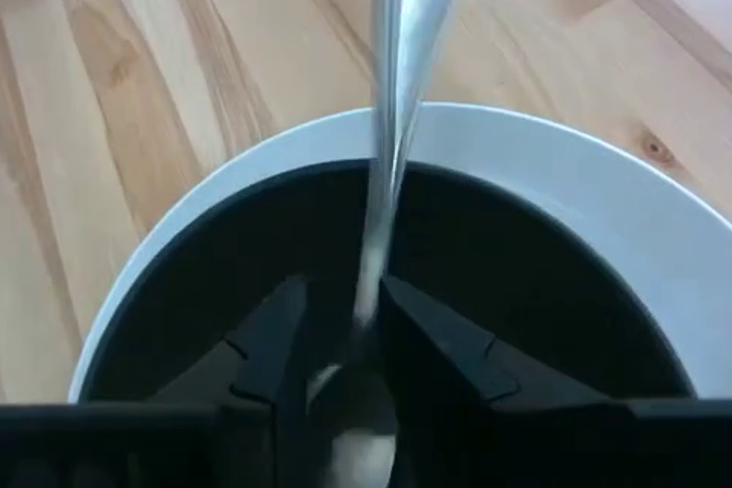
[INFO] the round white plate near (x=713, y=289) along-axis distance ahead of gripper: 3.9 cm
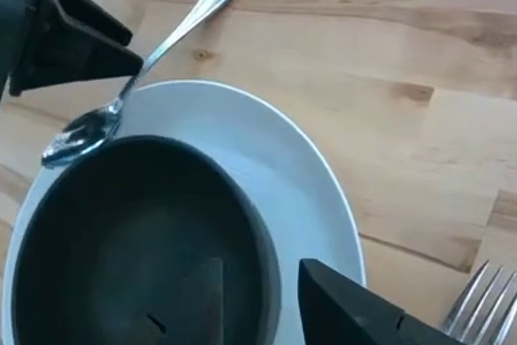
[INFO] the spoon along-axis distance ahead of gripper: 19.5 cm
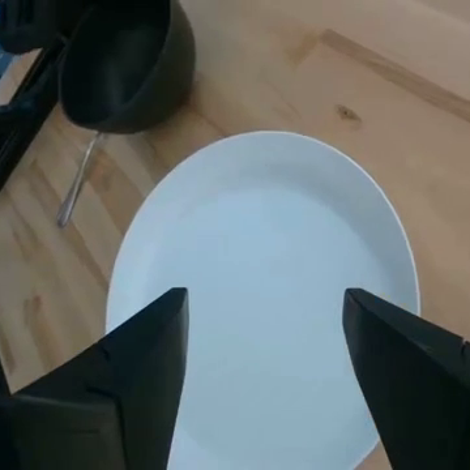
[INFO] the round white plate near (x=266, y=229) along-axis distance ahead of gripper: 21.8 cm
